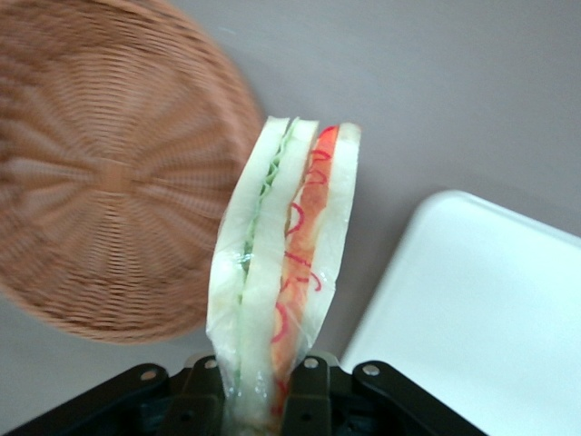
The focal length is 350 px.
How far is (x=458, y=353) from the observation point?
1.137ft

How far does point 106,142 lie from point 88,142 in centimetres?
1.8

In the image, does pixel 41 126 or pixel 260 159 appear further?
pixel 41 126

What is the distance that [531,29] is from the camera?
10.65 inches

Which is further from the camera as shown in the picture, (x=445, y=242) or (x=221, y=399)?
(x=445, y=242)

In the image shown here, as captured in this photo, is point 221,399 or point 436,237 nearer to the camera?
point 221,399

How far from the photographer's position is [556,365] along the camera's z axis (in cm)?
34.0

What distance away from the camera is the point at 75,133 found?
315 millimetres

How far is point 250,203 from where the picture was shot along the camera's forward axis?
0.439 feet

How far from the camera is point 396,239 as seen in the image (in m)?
0.323

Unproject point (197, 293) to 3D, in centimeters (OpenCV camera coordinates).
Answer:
(-8.6, 6.4, 31.6)

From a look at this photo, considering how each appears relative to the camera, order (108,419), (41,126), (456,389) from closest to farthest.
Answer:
(108,419) → (41,126) → (456,389)

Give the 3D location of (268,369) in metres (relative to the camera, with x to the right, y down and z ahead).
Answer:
(-0.008, 0.045, 0.109)

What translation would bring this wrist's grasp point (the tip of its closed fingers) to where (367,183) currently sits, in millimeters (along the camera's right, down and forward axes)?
(78, -87, 149)

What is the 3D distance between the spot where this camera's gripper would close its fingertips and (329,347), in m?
0.215

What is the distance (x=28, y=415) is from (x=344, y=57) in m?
0.528

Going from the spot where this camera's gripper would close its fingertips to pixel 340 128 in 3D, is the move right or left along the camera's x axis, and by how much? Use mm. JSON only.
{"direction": "right", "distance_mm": 34}

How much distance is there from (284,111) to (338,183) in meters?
0.182

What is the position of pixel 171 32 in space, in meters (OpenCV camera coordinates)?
(-0.084, -0.131, 0.240)

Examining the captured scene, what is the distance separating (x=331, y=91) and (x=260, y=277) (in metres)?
0.224

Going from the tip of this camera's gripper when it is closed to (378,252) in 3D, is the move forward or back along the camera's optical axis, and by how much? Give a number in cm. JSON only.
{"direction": "forward", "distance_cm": 16.5}

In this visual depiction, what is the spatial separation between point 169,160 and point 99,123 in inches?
2.76

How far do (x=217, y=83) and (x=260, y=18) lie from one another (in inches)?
3.21

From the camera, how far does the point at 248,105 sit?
0.816ft

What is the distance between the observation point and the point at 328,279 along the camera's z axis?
0.401ft

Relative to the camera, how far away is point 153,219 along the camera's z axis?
0.329 metres

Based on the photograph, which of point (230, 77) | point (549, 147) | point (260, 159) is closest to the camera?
point (260, 159)
